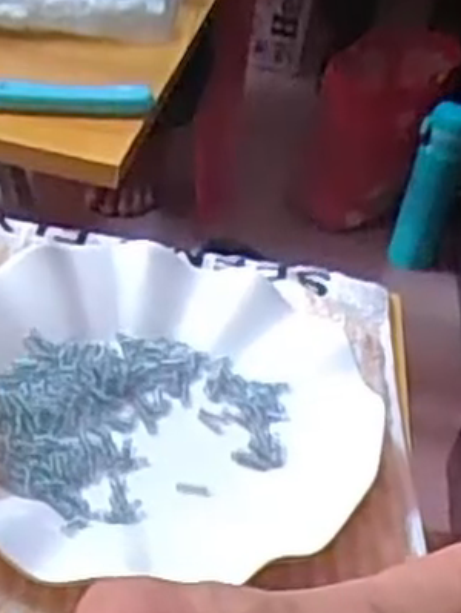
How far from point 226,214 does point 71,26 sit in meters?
0.94

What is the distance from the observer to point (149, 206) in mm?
1523

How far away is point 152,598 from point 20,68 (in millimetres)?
496

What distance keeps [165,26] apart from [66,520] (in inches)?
18.30

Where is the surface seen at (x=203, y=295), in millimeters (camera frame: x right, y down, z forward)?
(-12, -5, 476)

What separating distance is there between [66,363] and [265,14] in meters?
1.49

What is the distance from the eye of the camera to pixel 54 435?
1.292 ft

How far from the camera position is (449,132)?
1.44 meters

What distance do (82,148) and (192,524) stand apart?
28.6cm

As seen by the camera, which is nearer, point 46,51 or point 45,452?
point 45,452

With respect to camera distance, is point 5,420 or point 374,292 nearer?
point 5,420

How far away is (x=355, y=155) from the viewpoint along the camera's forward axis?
1642 mm

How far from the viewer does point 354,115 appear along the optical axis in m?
1.59

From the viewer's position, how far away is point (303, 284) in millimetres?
510

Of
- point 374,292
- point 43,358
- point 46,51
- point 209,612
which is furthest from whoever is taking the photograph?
point 46,51

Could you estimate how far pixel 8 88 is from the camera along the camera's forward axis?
611 mm

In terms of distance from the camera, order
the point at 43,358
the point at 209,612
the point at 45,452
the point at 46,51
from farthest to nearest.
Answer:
the point at 46,51 > the point at 43,358 > the point at 45,452 > the point at 209,612

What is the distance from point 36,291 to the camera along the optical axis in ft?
1.46

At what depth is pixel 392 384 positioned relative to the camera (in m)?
0.46

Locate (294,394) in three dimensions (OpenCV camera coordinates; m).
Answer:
(0.026, 0.035, 0.430)

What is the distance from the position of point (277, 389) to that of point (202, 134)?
114.4 centimetres

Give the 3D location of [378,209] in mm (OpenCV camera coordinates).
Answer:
(212, -137, 1572)
